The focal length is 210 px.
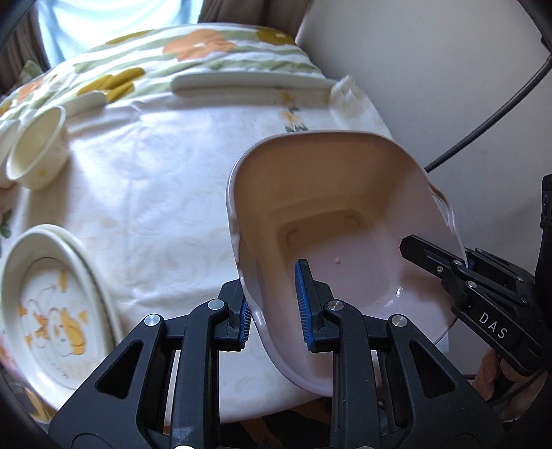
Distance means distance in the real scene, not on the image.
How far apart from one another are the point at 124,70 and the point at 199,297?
78.0cm

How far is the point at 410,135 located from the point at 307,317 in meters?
0.690

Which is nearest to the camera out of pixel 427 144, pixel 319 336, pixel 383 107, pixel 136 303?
pixel 319 336

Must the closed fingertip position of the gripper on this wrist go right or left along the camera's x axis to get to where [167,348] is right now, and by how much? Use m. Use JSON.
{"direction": "left", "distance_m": 0.042}

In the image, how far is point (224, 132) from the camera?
235mm

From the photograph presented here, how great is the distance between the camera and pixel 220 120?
242 mm

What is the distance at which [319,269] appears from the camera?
0.461 feet

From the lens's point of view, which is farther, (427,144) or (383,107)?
(383,107)

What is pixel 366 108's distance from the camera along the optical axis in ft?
0.807

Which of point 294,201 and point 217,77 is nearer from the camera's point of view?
point 294,201

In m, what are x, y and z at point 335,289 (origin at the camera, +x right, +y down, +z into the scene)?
(0.041, 0.053, 0.137)

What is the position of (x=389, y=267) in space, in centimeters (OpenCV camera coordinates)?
(8.8, 4.3, 14.5)

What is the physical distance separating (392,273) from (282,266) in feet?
0.285

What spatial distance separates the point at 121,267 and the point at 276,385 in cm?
17.3

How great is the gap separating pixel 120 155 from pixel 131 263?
0.125 meters

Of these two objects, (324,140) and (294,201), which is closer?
(324,140)

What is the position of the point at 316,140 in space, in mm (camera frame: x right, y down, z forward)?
(24, -43, 120)

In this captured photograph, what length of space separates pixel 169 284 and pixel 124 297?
4.8 centimetres

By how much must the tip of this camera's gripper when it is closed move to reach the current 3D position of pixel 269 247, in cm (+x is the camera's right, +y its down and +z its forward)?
(-0.4, -1.2, 0.5)

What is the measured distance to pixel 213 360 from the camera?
54 mm

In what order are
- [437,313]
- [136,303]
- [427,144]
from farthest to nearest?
[427,144]
[136,303]
[437,313]

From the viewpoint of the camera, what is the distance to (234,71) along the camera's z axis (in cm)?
24.2

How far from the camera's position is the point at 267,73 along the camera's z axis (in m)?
0.258

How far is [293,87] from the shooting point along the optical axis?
28.8 centimetres

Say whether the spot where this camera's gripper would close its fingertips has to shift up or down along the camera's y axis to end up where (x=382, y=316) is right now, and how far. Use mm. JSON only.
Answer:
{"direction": "down", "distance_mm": 42}

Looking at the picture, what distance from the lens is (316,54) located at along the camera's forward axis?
0.842 metres

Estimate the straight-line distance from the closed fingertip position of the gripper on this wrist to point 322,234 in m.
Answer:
0.042
